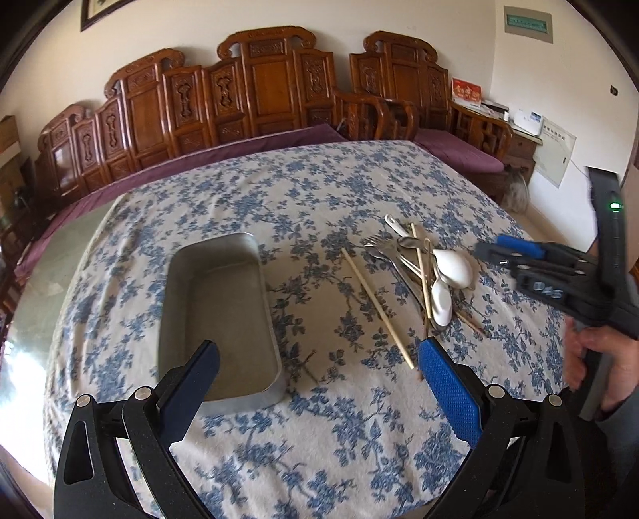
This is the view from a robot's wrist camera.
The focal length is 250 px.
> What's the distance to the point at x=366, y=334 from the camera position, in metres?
about 0.266 metres
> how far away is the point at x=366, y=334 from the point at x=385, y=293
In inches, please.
about 2.6 inches
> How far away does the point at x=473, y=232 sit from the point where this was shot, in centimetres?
about 38.9 centimetres
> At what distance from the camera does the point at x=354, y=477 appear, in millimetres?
about 163 millimetres
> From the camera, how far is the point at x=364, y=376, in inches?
about 9.2 inches
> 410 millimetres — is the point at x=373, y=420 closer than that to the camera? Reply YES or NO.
YES
